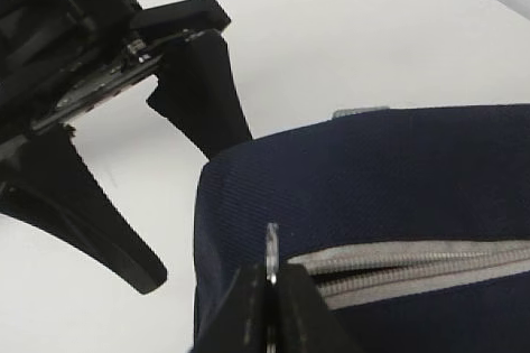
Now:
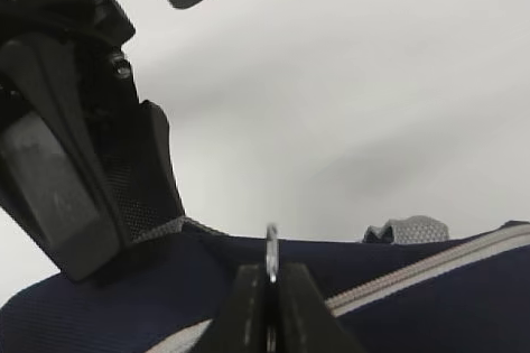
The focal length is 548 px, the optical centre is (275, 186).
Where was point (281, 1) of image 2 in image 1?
[253, 22]
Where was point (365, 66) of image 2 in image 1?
[350, 79]
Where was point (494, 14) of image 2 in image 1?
[464, 24]
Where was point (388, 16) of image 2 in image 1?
[363, 31]
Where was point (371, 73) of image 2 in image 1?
[357, 85]
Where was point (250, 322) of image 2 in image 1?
on the gripper
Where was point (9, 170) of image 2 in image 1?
moved
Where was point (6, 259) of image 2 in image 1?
out of view
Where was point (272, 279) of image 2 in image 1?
on the gripper
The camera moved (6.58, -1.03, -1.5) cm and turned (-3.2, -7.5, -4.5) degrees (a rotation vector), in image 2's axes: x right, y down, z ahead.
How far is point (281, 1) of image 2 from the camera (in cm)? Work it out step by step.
In image 1: (253, 22)
Lens distortion: small
Without the rotation = (253, 22) rotated by (3.2, 7.5, 4.5) degrees = (340, -11)
Disparity in x = 340 - 281 = 59 px
Pixels from centre = 340 - 275 = 65 px
Depth = (focal length * move right - pixels from centre * move ahead) / disparity = (548 * 6.58 - 65 * (-1.5)) / 59 = (3605.84 - (-97.5)) / 59 = 3703.34 / 59 = 62.8 cm
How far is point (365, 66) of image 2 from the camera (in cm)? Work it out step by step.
In image 1: (350, 79)
Lens distortion: small
Without the rotation = (350, 79) rotated by (3.2, 7.5, 4.5) degrees = (436, 53)
Disparity in x = 436 - 365 = 71 px
Pixels from centre = 436 - 275 = 161 px
Depth = (focal length * move right - pixels from centre * move ahead) / disparity = (548 * 6.58 - 161 * (-1.5)) / 71 = (3605.84 - (-241.5)) / 71 = 3847.34 / 71 = 54.2 cm
